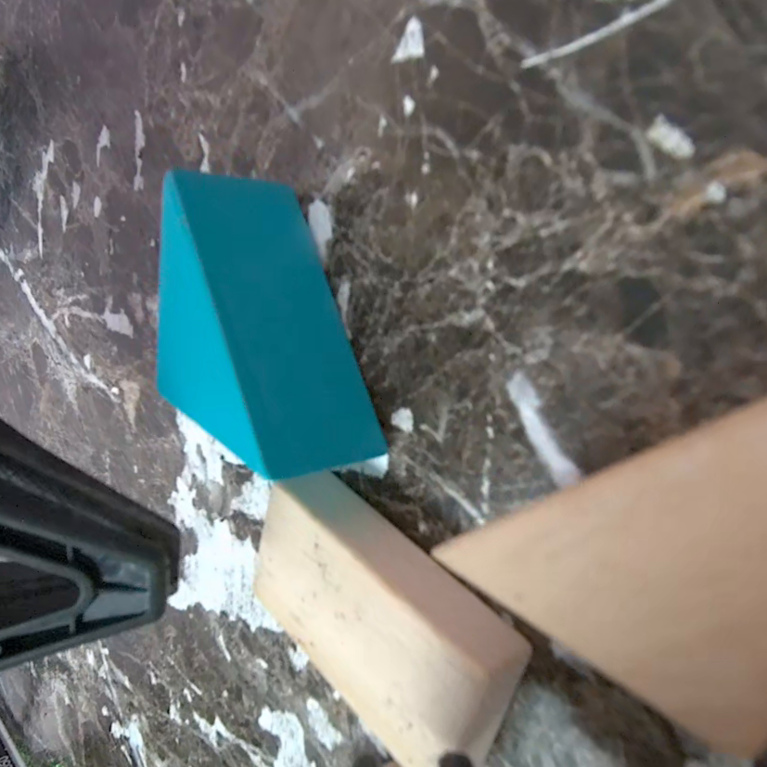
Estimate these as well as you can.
Please work out how wide the blue triangle located at (259, 371) is.
=> 35 mm
depth from camera for the blue triangle located at (259, 371)
=> 110 mm
Figure out the length of the blue triangle located at (259, 371).
=> 56 mm
What's the camera depth reading for the tan triangle located at (680, 568)?
=> 59 mm
